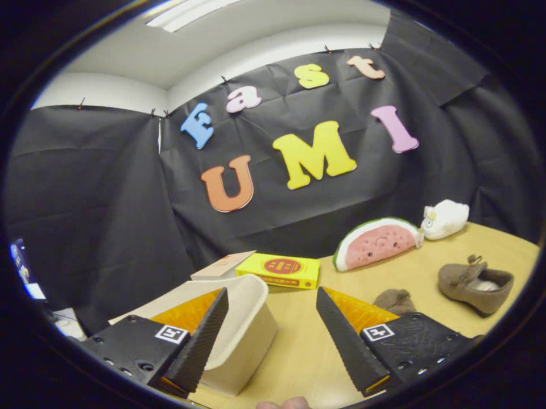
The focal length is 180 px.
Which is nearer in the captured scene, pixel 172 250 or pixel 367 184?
pixel 367 184

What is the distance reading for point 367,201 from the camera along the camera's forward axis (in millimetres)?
787

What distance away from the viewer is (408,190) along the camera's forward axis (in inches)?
28.55

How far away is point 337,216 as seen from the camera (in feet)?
2.721

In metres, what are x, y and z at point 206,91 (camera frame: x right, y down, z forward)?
(-0.493, -0.954, 1.030)

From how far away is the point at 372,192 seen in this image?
777 millimetres

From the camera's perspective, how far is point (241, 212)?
97.3 cm

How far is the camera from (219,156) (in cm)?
102.4

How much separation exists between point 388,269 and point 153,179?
133.8 centimetres

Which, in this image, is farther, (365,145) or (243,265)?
(365,145)

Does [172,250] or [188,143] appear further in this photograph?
[188,143]

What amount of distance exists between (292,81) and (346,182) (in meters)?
0.761

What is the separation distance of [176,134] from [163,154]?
187 millimetres

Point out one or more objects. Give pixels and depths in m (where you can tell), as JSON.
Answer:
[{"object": "yellow box", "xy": [280, 270], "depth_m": 0.547}, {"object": "cream storage box", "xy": [249, 329]}, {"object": "flat pale card", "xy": [222, 266], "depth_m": 0.640}, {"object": "white plush", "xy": [445, 218]}, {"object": "watermelon plush", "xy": [376, 243], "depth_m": 0.495}, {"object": "wooden worktop", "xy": [300, 352]}]

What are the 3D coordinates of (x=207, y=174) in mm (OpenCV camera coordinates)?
(-392, -211, 1044)

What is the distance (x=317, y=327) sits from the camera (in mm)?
291

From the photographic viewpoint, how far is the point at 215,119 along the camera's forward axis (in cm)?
102.2

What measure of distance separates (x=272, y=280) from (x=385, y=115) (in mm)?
1028
